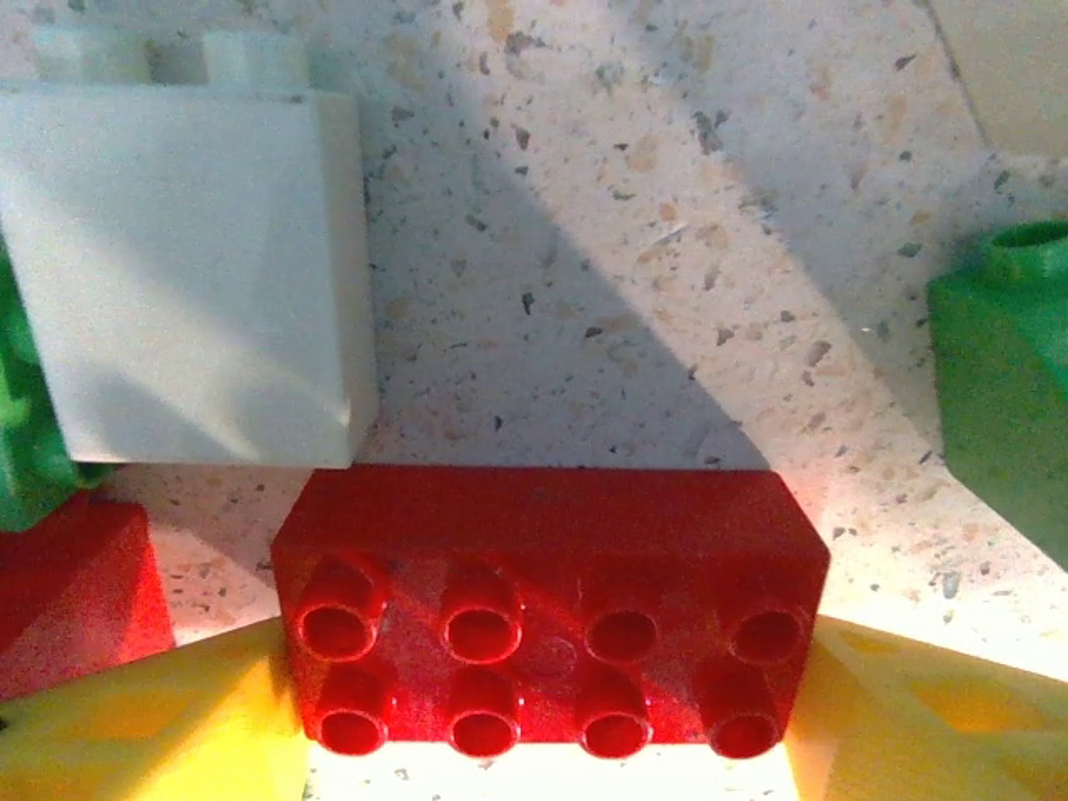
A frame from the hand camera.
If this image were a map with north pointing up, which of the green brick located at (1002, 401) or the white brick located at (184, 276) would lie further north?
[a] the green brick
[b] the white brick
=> b
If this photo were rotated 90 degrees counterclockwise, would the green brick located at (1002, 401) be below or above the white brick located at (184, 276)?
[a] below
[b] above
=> b
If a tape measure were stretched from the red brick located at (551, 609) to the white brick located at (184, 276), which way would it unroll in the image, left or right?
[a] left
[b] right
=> a
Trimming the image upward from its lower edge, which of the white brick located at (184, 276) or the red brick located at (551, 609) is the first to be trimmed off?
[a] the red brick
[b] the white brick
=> a
